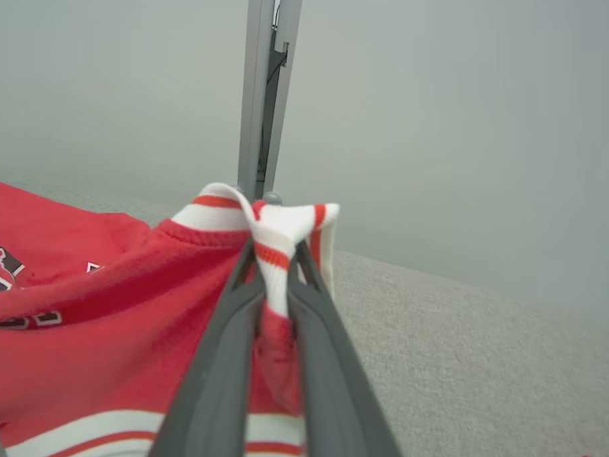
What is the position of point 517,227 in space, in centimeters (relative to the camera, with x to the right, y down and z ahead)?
(35.7, -0.2, 57.7)

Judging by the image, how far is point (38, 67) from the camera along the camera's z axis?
21.09 inches

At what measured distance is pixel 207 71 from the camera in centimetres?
50.7

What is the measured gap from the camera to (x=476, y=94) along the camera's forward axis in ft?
1.570

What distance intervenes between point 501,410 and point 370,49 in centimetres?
44.8

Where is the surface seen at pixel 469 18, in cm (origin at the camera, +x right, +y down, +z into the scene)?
(21.3, -27.1, 42.9)

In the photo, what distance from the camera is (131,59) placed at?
0.509 metres

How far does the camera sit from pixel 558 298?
638mm

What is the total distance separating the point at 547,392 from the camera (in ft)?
0.820

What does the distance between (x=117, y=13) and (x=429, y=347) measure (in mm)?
608

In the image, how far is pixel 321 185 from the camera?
60.2cm

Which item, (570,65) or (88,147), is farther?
(88,147)

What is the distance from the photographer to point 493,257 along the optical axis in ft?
2.028

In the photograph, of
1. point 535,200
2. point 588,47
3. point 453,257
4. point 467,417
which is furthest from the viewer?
point 453,257

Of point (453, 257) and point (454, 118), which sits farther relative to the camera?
point (453, 257)

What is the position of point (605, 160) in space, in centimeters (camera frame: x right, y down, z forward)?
(43.8, -9.9, 49.4)

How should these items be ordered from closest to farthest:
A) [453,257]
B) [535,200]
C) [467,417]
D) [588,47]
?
[467,417] < [588,47] < [535,200] < [453,257]

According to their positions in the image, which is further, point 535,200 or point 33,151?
point 33,151

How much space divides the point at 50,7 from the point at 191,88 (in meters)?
0.256

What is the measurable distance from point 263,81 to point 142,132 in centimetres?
25.0

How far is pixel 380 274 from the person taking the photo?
0.332 meters

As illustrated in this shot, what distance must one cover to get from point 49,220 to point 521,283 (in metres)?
0.738

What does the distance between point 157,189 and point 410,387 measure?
591 mm
